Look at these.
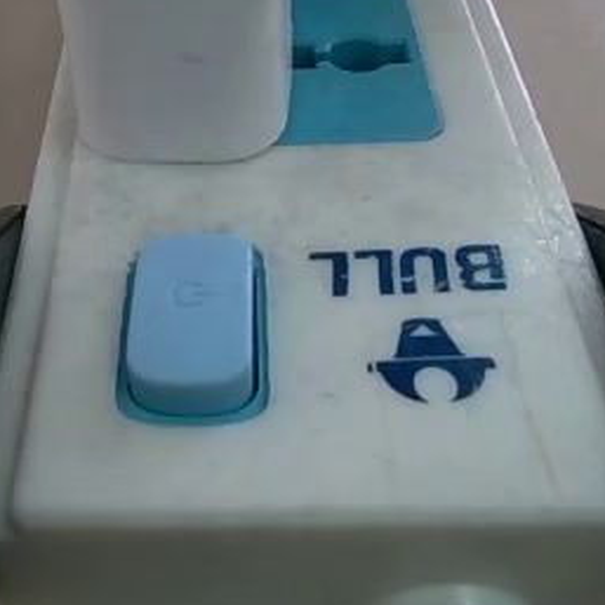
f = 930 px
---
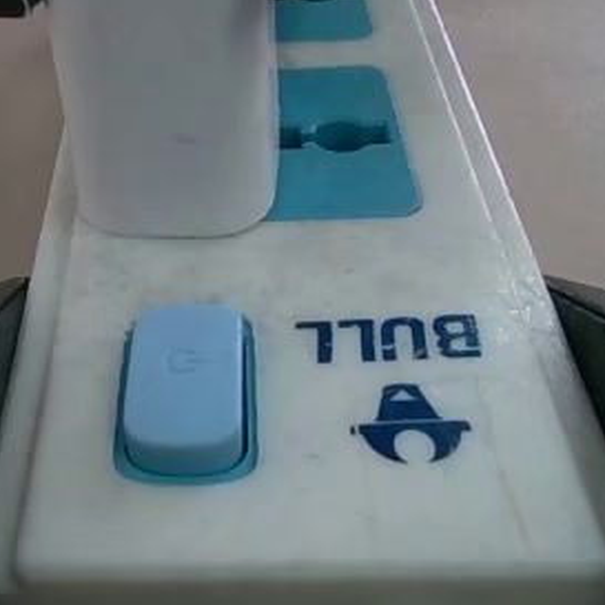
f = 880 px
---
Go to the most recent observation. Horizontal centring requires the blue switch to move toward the right.
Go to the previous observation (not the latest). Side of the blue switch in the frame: left.
